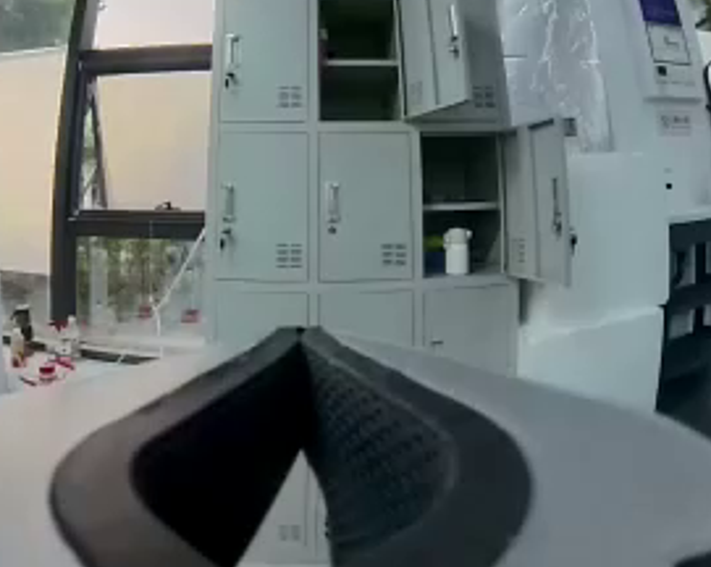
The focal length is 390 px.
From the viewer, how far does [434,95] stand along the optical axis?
955mm

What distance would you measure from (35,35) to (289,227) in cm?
197.7

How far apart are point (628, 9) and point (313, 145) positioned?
1871 mm

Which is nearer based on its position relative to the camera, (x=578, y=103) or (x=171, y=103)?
(x=578, y=103)

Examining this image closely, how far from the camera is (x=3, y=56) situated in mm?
1458

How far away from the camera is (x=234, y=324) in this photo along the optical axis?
1127 millimetres

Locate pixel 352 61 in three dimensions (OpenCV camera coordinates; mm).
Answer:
(6, -652, 1057)

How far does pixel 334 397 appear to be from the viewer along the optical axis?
0.350 ft

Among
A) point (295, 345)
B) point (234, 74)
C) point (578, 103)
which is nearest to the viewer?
point (295, 345)

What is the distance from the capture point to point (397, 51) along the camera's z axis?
3.475ft

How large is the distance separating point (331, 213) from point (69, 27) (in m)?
1.881

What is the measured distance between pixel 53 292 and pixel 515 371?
1.992m

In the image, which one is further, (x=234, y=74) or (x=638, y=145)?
(x=638, y=145)

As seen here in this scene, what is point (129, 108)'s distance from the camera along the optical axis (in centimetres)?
165.7

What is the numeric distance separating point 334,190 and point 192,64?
3.916 ft

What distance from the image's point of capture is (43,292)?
1752 millimetres

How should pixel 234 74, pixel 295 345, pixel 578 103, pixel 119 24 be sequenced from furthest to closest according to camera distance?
pixel 119 24 → pixel 578 103 → pixel 234 74 → pixel 295 345

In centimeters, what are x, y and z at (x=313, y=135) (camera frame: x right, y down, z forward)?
(-11.4, -40.9, 105.1)

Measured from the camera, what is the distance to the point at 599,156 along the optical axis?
3.525 feet

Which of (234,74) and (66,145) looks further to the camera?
(66,145)

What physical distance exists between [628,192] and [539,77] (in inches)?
18.26

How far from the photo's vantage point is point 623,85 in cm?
159.5

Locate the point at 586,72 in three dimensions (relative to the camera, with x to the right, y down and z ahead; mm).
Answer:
(837, -665, 1169)
